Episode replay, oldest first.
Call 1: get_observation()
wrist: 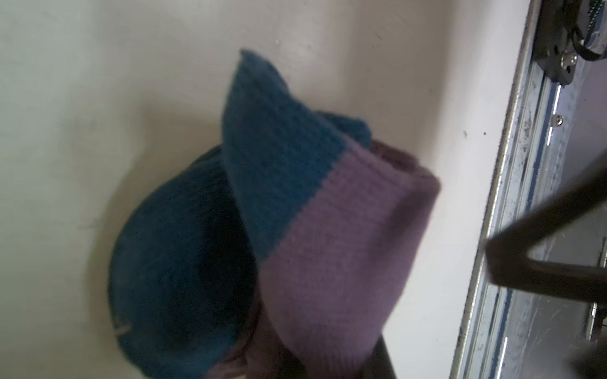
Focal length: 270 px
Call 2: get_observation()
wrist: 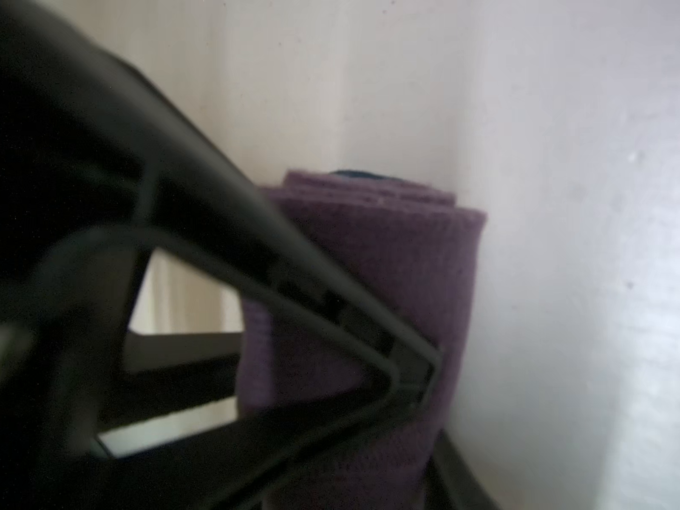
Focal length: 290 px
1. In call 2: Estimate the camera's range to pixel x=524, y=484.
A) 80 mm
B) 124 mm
A)
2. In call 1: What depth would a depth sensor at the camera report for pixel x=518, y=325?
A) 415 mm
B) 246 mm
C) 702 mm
B)
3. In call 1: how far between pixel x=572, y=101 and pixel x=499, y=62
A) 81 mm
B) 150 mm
B)
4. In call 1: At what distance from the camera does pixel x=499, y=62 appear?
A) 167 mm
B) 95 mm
A)
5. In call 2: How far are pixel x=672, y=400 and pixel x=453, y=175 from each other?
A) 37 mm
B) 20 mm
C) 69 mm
C)
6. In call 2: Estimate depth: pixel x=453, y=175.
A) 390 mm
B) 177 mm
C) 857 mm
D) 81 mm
D)
